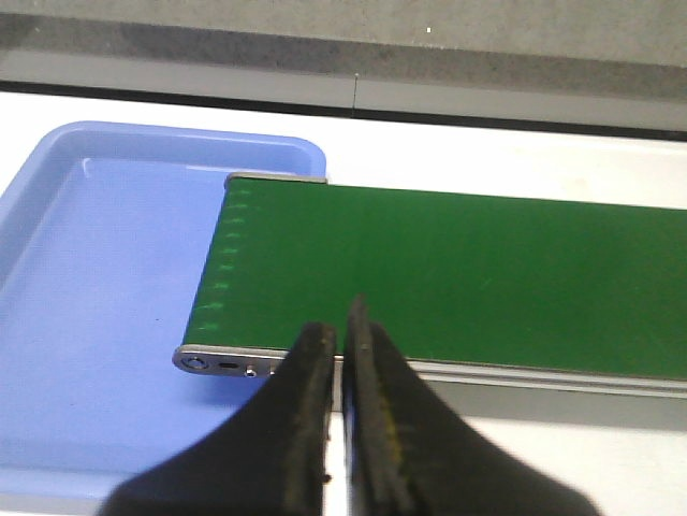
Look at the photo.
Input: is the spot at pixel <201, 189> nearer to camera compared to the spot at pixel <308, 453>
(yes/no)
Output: No
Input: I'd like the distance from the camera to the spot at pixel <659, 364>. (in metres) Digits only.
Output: 0.323
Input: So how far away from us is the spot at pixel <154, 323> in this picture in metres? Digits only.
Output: 0.399
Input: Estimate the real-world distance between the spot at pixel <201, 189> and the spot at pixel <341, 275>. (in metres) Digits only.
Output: 0.203
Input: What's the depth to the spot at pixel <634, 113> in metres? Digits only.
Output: 0.566
